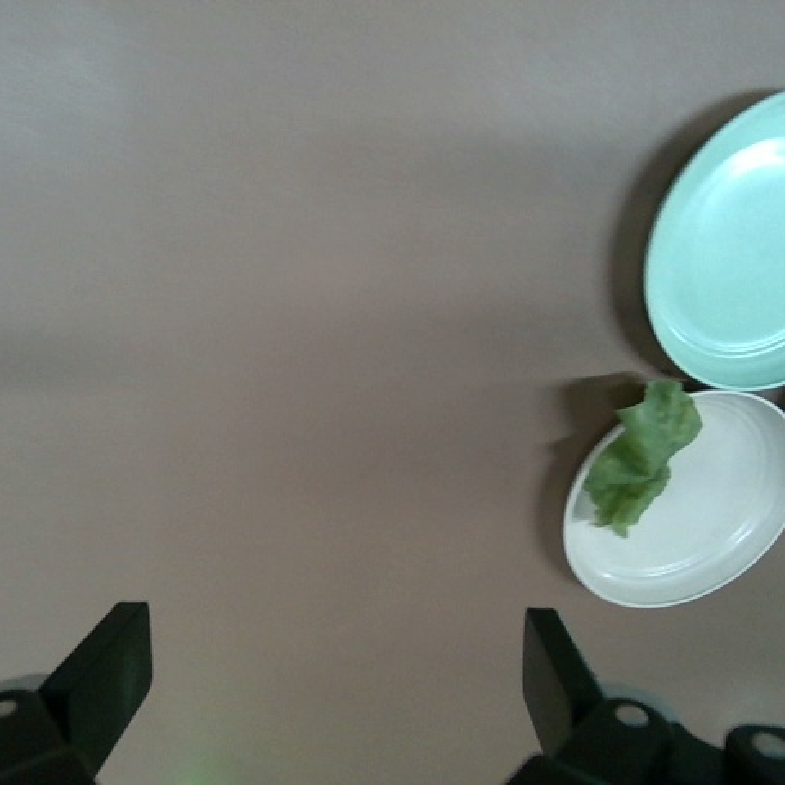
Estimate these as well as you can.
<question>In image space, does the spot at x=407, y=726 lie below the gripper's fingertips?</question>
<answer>yes</answer>
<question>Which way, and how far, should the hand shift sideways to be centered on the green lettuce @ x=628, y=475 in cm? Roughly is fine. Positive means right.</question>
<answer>+18</answer>
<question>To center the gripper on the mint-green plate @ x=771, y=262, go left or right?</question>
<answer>right</answer>
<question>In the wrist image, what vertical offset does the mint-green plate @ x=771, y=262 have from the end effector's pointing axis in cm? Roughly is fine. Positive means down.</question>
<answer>-13</answer>
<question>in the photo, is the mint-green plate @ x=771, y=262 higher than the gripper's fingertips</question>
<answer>yes</answer>
